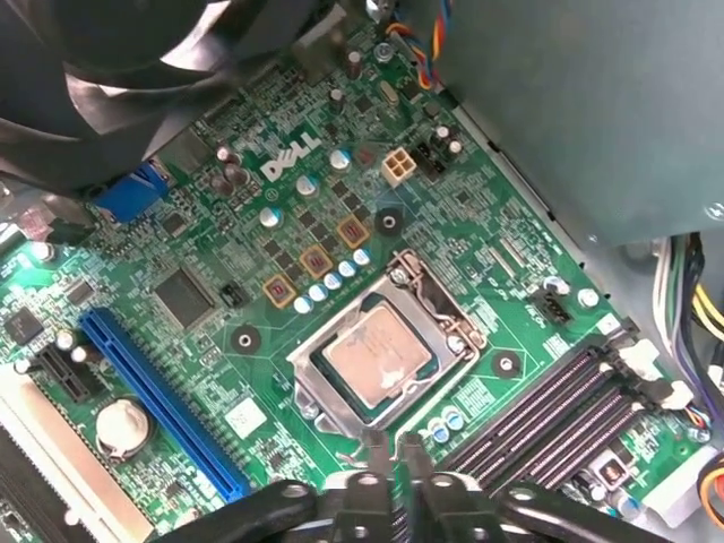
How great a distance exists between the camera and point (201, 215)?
0.178m

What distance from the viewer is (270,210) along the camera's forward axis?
0.171 m

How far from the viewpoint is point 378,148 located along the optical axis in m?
0.181

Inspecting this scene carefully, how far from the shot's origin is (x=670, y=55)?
9.9 cm

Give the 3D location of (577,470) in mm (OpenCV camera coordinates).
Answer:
(85, 76, 176)

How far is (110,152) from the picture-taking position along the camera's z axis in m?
0.119

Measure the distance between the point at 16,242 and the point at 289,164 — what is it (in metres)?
0.112

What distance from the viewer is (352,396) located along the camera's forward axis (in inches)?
6.84

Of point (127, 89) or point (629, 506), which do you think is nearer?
point (127, 89)

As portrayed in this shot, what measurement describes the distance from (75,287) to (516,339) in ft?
0.584

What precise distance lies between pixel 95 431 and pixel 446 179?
172mm

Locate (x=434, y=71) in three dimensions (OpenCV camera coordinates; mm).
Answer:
(31, -88, 190)

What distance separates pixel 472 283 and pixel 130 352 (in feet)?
0.443

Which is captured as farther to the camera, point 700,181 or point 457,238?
point 457,238

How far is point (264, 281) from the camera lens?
17.8 centimetres

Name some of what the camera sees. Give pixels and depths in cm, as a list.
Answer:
- CPU socket [385,354]: 17.2 cm

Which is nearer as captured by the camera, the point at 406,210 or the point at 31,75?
the point at 31,75

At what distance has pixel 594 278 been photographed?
193 mm
